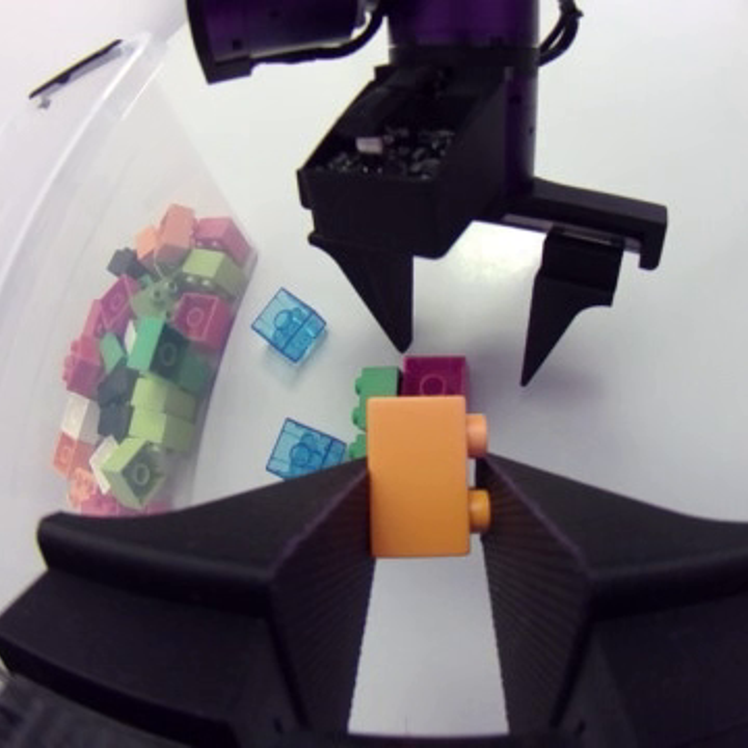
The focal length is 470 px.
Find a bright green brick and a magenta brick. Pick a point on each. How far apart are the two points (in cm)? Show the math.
Bright green brick: at (161, 397), depth ~ 23.3 cm
Magenta brick: at (433, 372), depth ~ 23.9 cm
Offset in the image plane ~ 15.4 cm
Depth offset = 23.9 - 23.3 = 0.6 cm
Total distance = sqrt(offset in the image plane**2 + depth offset**2) = sqrt(15.4**2 + 0.6**2) = 15.4 cm
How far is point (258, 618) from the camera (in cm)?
4.2
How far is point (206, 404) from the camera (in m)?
0.28
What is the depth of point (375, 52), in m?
0.40
